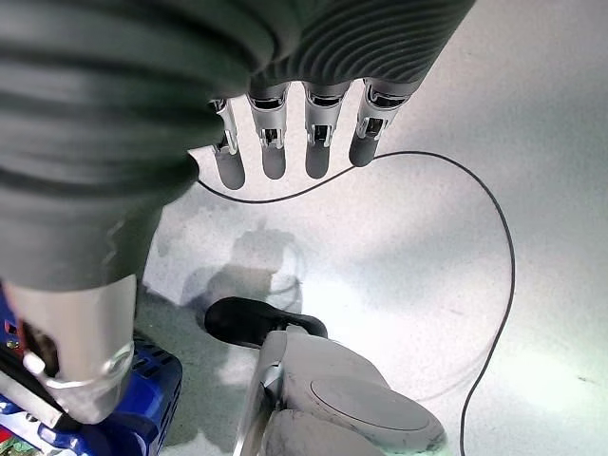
closer one (the spot at [550, 58], the spot at [425, 69]): spot at [425, 69]
the spot at [383, 49] depth (mm): 70
spatial distance the spot at [383, 49] to the spot at [508, 141] (mm): 648
the spot at [508, 141] minus the spot at [365, 386] depth (mm): 373
